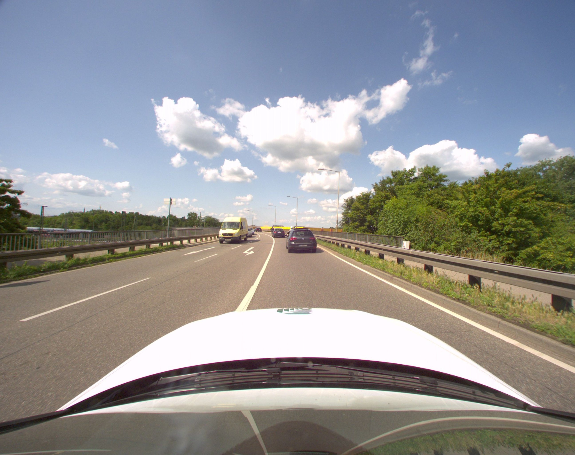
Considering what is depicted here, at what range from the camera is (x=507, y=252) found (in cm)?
1074

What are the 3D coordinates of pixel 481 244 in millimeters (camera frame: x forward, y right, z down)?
(11183, 9861, 909)

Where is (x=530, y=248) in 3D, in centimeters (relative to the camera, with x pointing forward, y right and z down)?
(996, 1107, 102)

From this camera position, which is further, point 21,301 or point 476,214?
point 476,214

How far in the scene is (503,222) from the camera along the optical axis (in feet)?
35.9

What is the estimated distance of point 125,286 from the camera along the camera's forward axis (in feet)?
18.2

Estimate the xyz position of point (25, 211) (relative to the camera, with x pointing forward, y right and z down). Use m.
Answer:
(12.57, -15.55, -0.83)

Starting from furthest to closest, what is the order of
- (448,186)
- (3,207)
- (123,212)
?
(123,212), (448,186), (3,207)

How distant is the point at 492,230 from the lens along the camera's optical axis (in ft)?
40.6

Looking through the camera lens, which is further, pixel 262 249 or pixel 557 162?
pixel 557 162

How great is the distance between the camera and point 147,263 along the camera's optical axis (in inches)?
364

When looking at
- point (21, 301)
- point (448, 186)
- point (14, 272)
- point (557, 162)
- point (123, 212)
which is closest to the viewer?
point (21, 301)

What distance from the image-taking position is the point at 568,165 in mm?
64816

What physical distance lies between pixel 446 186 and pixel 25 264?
100 feet

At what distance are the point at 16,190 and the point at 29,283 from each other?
853 cm

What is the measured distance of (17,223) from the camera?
36.9 feet

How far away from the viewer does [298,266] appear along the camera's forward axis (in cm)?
838

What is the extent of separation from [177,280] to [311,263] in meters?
5.05

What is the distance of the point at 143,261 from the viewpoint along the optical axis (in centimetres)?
1004

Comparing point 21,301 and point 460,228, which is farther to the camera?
point 460,228

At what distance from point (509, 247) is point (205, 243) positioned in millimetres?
21308

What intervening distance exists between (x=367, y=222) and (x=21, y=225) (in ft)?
86.7

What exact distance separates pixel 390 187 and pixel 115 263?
24.0 meters
